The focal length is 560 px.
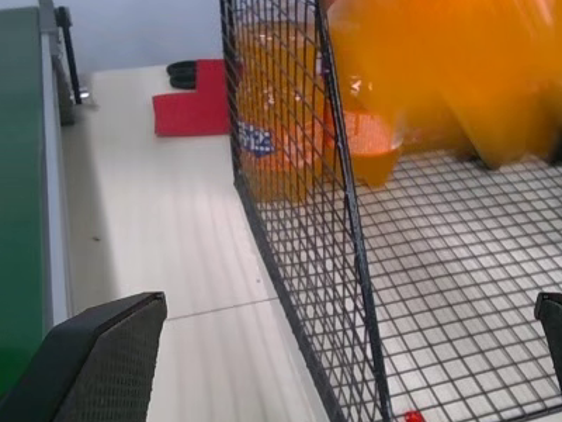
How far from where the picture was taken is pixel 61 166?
0.349m

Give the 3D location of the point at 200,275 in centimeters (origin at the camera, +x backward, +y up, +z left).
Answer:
(-36.8, -4.3, 5.3)

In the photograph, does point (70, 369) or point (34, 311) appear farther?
point (34, 311)

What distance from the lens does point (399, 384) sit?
11.43 inches

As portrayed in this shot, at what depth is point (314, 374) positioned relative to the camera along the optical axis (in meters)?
0.295

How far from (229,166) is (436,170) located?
0.568 feet

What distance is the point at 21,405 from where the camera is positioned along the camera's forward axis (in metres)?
0.062

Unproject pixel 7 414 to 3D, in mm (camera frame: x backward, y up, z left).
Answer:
(-61, -23, 31)

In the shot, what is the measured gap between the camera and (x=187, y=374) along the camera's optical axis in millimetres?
300

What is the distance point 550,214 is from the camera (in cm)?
41.5

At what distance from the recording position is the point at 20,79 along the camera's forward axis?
1.482 feet

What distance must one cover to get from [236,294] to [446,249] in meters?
0.149

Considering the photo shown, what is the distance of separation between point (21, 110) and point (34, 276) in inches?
7.66

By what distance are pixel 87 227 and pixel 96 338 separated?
1.177ft

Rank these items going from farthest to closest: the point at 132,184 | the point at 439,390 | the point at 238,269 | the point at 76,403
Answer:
the point at 132,184 → the point at 238,269 → the point at 439,390 → the point at 76,403

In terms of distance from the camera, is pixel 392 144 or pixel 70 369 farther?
pixel 392 144

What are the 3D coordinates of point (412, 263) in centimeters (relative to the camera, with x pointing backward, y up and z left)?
(-37.1, -3.6, -8.9)

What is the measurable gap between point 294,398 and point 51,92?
29.6cm

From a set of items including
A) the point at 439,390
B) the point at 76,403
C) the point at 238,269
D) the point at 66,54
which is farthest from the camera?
the point at 66,54

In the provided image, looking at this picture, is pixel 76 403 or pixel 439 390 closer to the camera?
pixel 76 403

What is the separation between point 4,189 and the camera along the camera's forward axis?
0.316 m

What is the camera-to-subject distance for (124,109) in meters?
0.564
